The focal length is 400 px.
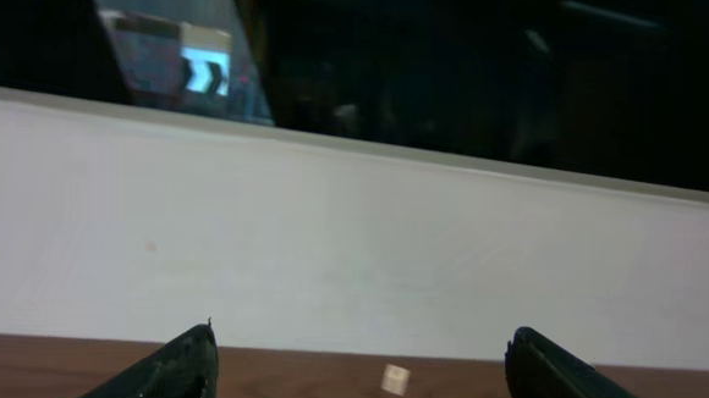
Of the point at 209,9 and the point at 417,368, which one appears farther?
the point at 417,368

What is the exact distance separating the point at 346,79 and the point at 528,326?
1.860 ft

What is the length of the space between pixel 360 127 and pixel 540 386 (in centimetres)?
62.1

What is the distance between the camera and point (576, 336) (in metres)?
0.76

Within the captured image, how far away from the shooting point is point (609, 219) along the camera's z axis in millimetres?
713

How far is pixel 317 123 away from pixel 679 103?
2.234 ft

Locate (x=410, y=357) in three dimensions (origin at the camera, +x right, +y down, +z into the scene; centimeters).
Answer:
(10.3, 29.3, 72.5)

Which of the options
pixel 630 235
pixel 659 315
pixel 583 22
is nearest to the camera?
pixel 583 22

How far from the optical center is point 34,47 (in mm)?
598

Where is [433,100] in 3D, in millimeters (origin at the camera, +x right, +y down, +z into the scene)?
(135, -169, 682)

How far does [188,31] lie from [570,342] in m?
0.88

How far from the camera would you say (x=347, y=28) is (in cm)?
64.1

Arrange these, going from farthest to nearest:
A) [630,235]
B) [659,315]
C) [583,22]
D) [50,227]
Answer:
[659,315], [630,235], [583,22], [50,227]

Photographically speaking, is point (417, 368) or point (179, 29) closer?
point (179, 29)

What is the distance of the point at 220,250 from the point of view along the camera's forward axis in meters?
0.64

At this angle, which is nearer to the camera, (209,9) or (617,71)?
(209,9)

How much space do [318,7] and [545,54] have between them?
39.7cm

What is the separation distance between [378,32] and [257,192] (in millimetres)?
323

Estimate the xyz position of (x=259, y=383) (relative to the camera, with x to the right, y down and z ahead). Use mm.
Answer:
(-144, 283, 601)

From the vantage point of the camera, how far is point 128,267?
629 millimetres

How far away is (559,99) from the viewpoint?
70.6 centimetres

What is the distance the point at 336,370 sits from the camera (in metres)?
0.66

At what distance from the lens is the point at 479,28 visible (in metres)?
0.66
